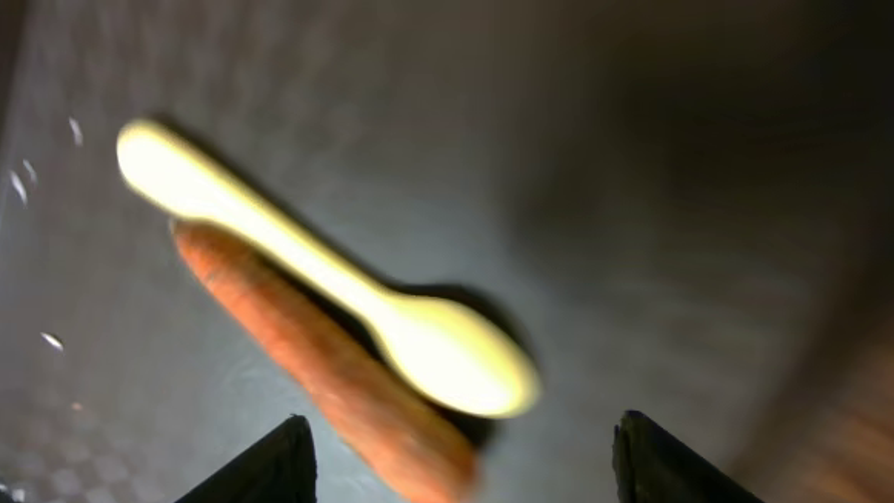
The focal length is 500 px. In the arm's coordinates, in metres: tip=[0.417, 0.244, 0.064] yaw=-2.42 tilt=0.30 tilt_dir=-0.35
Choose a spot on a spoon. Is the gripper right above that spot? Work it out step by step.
Spoon: at (451, 353)
Going straight down, the gripper lands at: (487, 347)
Offset right in the image ≈ -0.012 m
Offset up in the image ≈ -0.001 m
Image right, in the arm's axes = (cos(yaw), sin(yaw)) = (cos(-2.42), sin(-2.42)) = (-0.751, -0.661)
Image up, in the arm's axes = (-sin(yaw), cos(yaw)) = (0.661, -0.751)
Move = offset right · image right + offset up · image up = -0.012 · (-0.751, -0.661) + (-0.001) · (0.661, -0.751) = (0.008, 0.009) m
Target = tip + move = (0.417, 0.244) + (0.008, 0.009) = (0.425, 0.253) m
Distance to move = √(0.008² + 0.009²) = 0.012 m
Lined up (within 0.02 m)? 0.012 < 0.02, so yes
